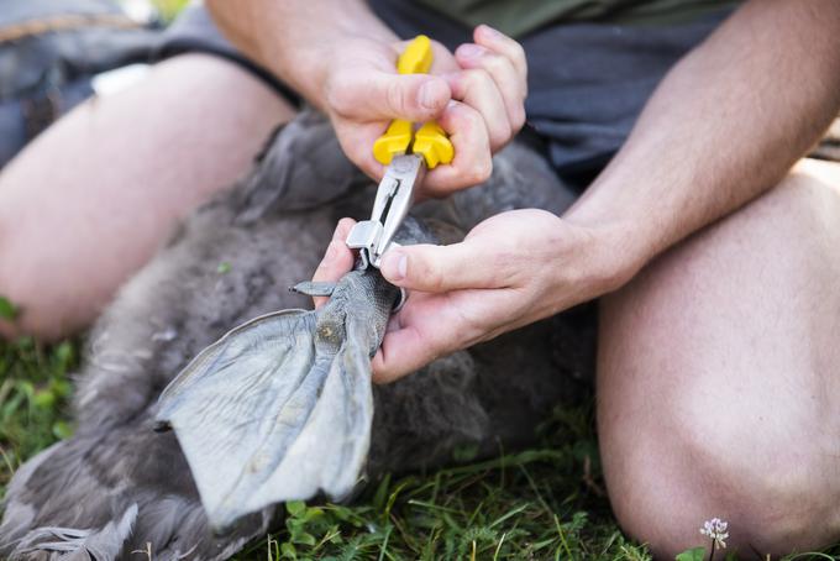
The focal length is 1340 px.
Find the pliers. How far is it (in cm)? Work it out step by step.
Pixel: (400, 166)
Edges: (373, 265), (428, 37)
Apparent size = √((428 − 373)² + (265 − 37)²) = 235 px
Actual size ≈ 16.0 cm
Distance from the camera = focal length × actual size / apparent size = 1340 × 16.0 / 235 = 91.2 cm
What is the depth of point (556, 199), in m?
1.11
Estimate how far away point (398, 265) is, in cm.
82.8
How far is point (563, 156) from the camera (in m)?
1.14
